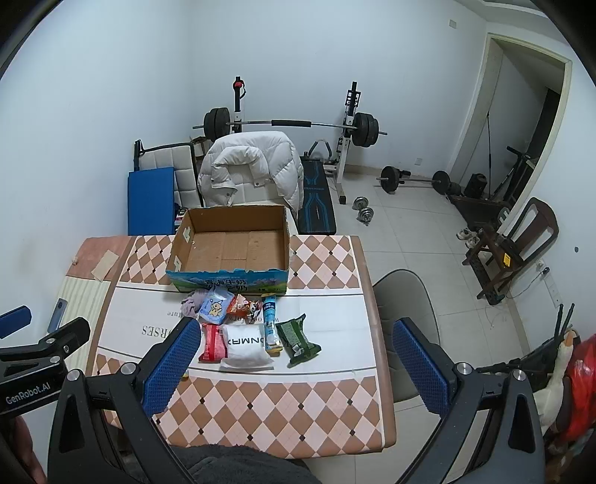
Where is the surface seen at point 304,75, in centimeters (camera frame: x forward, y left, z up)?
(156.7, -6.6, 154.3)

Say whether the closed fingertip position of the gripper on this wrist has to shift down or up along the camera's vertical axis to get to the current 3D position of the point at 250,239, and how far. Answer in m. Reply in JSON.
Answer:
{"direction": "up", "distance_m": 0.078}

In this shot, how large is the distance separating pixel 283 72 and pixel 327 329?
201.7 cm

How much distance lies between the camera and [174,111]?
4.377 ft

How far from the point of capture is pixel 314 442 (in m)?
0.377

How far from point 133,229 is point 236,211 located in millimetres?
776

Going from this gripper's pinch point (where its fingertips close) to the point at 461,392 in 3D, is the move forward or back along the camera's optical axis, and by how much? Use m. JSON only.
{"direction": "back", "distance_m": 0.076}

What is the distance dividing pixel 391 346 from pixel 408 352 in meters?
0.518

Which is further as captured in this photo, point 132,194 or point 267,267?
point 132,194

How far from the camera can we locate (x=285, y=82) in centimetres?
161.2

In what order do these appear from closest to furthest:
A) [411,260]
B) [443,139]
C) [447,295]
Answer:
[447,295]
[411,260]
[443,139]

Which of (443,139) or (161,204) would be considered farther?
(443,139)

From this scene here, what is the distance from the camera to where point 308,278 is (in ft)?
2.171

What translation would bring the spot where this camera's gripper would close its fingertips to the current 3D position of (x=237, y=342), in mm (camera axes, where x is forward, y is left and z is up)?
(340, 131, -162)

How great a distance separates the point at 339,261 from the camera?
2.326 ft

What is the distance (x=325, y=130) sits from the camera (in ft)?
6.498

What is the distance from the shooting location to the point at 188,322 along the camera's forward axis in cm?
10.4

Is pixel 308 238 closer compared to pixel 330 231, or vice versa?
pixel 308 238

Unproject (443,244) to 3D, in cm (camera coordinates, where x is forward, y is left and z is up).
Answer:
(177.1, -132.0, 7.2)

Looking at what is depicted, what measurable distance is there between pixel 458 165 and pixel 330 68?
6.191 feet

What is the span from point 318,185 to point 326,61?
1165 millimetres

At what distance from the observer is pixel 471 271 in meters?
1.588

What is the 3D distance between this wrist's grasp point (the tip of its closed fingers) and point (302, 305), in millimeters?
486

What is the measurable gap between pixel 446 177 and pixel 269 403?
2.802m

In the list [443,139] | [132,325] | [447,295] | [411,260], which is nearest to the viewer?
[132,325]

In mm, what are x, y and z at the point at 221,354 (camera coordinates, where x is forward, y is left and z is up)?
(479, 176, -238)

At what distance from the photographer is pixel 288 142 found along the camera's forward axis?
3.662 feet
